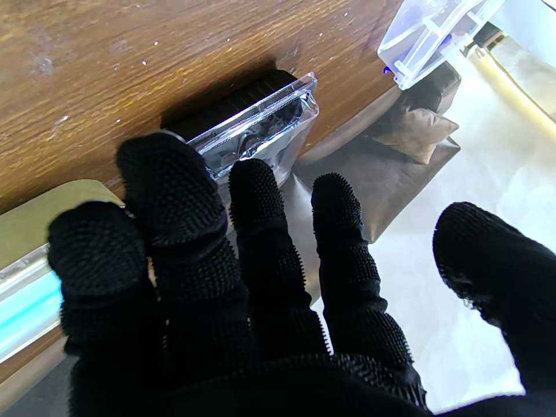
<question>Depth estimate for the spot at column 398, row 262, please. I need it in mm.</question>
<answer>575 millimetres, roughly.</answer>
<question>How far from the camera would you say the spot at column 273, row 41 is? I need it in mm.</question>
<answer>Estimated at 257 millimetres.</answer>
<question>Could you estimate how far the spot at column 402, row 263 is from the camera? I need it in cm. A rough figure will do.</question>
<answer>The spot at column 402, row 263 sits about 58 centimetres away.</answer>
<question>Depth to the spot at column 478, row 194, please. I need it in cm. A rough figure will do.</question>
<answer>That's 71 centimetres.</answer>
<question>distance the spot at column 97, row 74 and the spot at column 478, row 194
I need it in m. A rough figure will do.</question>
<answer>About 0.77 metres.</answer>
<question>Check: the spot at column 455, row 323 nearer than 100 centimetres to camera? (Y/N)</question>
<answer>Y</answer>
